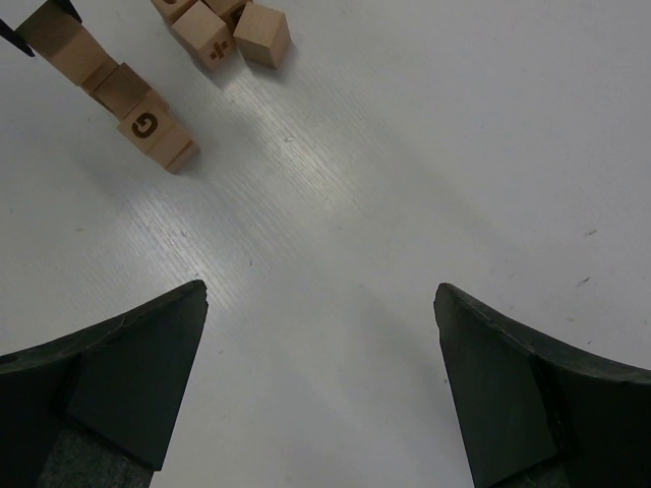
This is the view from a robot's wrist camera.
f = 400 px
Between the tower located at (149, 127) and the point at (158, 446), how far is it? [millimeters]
Approximately 218 mm.
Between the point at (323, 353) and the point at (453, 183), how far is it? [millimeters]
Approximately 156 mm.
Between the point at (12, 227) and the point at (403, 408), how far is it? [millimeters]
Approximately 327 mm.
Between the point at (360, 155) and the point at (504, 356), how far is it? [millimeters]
Approximately 233 mm.
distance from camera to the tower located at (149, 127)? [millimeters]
Approximately 266 mm.
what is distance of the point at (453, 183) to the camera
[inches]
Approximately 11.7 in.
